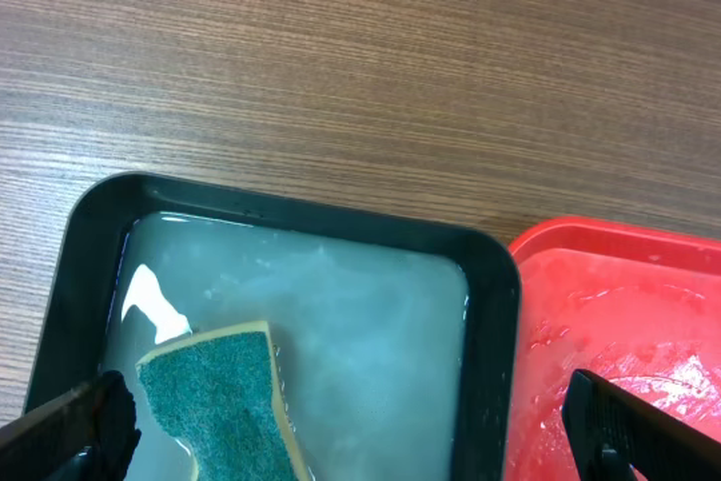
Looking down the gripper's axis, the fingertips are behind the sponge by six centimetres.
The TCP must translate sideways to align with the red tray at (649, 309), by sixteen centimetres to the right.
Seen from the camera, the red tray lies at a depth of twenty-three centimetres.
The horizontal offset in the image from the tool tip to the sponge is six centimetres to the left.
